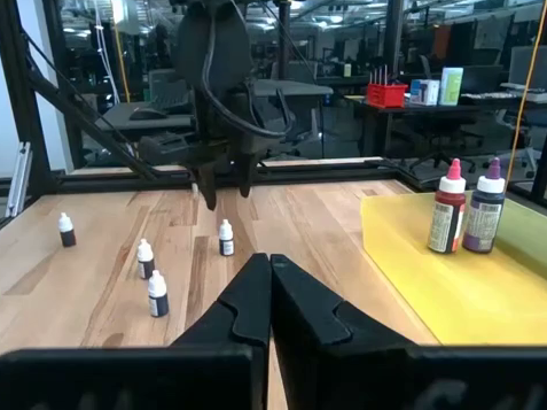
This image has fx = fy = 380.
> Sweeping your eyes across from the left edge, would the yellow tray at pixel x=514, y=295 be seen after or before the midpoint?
After.
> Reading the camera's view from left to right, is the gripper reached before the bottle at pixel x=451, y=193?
Yes.
